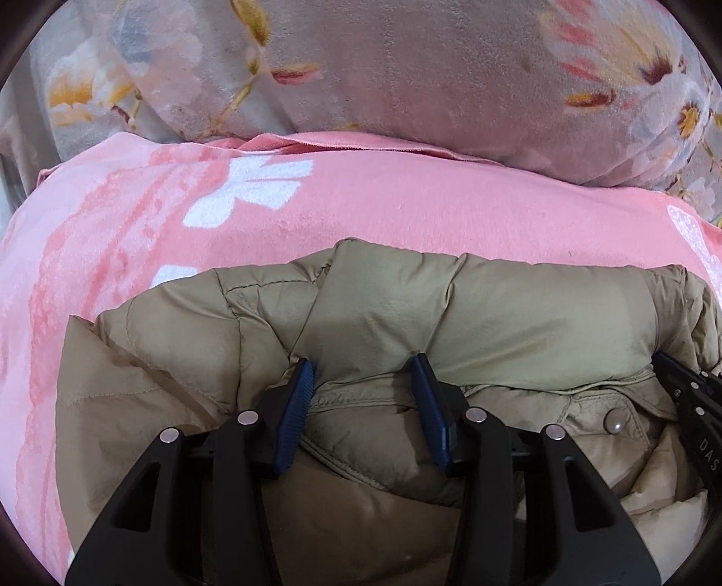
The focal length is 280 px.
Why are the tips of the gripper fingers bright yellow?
The tips of the gripper fingers are blue, not yellow.
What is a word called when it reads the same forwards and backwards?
Such a word is called a palindrome.
What's the length of the vector from the grey floral pillow at column 429, row 81 to the khaki padded jacket at column 518, row 315? Round it.
I'd say 20 cm.
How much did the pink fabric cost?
Cannot be determined
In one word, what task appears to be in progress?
Folding
Need depth of the khaki padded jacket at column 518, row 315 from the camera. Round it.
Depth: 10 cm.
